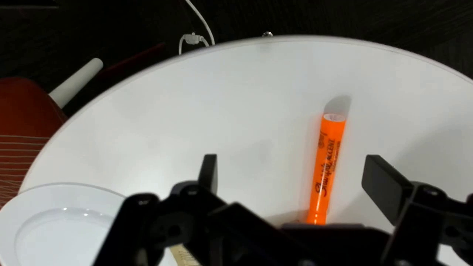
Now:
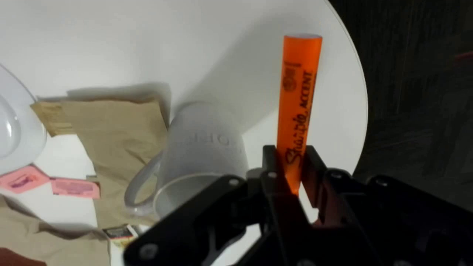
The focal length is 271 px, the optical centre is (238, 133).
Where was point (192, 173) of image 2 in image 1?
out of view
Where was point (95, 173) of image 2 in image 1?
out of view
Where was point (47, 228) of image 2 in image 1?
out of view
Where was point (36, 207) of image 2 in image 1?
out of view
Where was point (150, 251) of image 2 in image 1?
on the gripper
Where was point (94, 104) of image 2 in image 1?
hidden
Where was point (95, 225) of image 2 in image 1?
out of view
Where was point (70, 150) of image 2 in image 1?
out of view
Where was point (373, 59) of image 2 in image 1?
hidden
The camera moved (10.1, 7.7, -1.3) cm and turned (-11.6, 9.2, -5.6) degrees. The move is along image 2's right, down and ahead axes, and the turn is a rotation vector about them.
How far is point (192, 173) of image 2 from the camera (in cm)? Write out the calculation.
Same point in image 1: out of view, so can't triangulate
Estimated depth ≈ 22.3 cm
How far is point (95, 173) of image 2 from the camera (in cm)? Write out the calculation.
Same point in image 1: out of view, so can't triangulate
Estimated depth ≈ 36.5 cm
